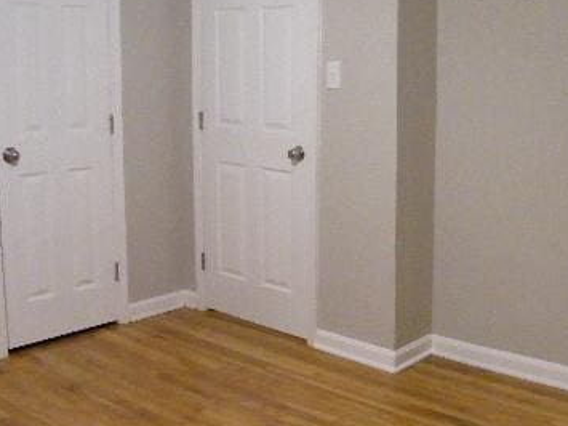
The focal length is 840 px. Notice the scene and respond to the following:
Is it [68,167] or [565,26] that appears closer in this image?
[565,26]

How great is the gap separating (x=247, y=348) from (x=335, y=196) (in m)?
0.87

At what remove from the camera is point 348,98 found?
380 centimetres

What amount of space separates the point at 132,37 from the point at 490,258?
6.98 feet

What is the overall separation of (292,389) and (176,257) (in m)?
1.35

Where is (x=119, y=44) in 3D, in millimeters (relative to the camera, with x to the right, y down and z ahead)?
(-835, -858, 4281)

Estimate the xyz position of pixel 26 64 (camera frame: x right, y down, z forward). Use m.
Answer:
(-1.19, -0.69, 3.94)

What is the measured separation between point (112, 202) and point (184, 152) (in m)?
0.50

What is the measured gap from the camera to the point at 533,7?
136 inches

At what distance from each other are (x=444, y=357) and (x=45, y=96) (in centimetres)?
225

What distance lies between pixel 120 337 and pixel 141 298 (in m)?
0.32

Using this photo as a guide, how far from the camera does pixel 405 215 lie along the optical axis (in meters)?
3.75

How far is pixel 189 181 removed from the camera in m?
4.63

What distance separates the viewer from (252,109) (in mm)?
4241

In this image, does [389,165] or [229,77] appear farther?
[229,77]

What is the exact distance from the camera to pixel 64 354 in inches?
160

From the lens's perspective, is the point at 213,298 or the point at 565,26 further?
the point at 213,298

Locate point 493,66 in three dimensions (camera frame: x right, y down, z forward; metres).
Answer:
(0.92, -0.64, 3.61)

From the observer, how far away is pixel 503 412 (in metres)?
3.34

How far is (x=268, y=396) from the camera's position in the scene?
356 centimetres

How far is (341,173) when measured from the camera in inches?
153
